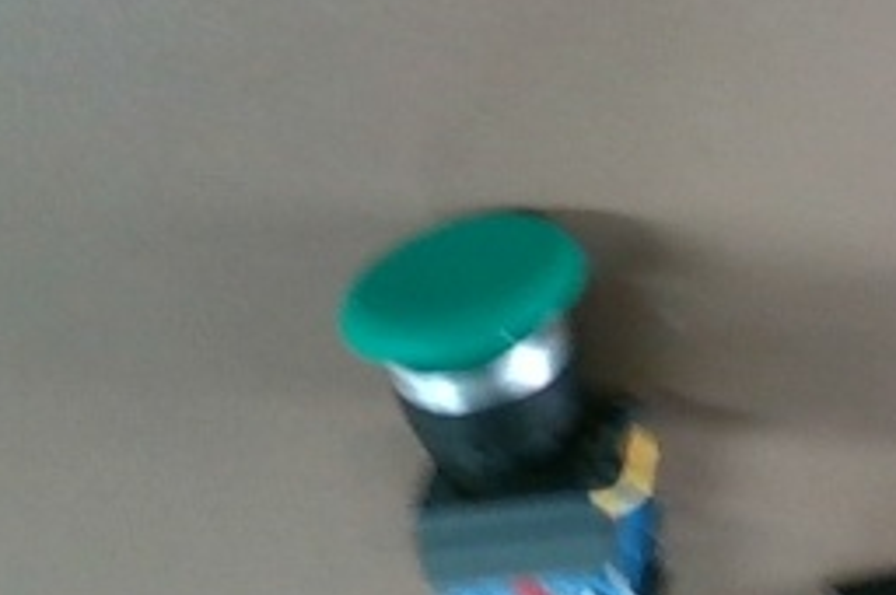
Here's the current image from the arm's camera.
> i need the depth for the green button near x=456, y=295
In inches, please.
8.3 inches
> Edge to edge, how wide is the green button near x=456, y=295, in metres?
0.038 metres
